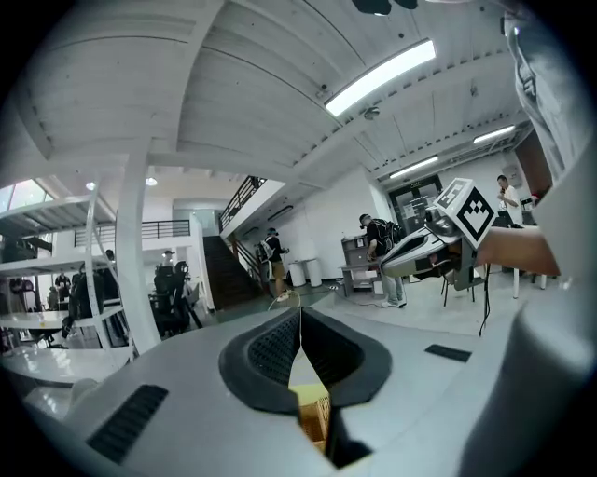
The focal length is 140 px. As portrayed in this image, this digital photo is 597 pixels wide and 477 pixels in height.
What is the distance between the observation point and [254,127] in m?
1.545

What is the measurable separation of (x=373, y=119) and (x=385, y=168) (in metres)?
2.110

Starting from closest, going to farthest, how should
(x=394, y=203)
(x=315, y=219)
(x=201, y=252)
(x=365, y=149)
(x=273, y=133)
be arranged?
(x=273, y=133) → (x=365, y=149) → (x=201, y=252) → (x=315, y=219) → (x=394, y=203)

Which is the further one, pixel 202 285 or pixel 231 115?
pixel 202 285

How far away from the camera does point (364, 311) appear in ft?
6.967

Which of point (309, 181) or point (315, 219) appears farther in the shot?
point (315, 219)

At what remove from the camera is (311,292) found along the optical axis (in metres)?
3.244

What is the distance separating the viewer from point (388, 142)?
2.203 meters

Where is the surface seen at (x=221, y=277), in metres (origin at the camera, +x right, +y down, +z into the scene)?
(-2.354, 1.227, 3.876)

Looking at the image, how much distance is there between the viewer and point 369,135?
6.621 ft

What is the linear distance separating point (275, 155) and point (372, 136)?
1781 mm

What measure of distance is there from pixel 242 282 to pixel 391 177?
496.3cm

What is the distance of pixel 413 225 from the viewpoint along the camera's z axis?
13.514 feet

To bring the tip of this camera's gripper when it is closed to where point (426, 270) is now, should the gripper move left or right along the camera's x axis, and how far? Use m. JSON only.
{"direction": "right", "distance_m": 0.181}

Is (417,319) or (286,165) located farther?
(286,165)

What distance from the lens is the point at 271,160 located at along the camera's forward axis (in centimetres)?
234.6

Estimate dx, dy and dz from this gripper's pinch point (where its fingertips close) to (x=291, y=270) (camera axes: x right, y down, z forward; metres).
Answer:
(-0.231, 0.945, 3.967)

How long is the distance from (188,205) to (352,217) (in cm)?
749.1

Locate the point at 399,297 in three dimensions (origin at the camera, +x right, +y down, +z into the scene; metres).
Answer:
(1.629, 0.987, 1.891)

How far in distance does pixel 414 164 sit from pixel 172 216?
9.085 meters

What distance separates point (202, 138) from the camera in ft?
4.689

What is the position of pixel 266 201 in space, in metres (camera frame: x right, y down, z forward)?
(-0.821, -0.888, 3.421)

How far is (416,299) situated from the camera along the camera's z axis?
185.1 centimetres

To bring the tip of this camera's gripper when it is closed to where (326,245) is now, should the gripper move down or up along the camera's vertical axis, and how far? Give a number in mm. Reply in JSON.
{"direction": "down", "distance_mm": 179}

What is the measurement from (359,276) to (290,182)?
2649mm

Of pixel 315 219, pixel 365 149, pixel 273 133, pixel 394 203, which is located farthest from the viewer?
pixel 394 203

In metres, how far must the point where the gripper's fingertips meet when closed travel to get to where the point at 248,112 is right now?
2.039
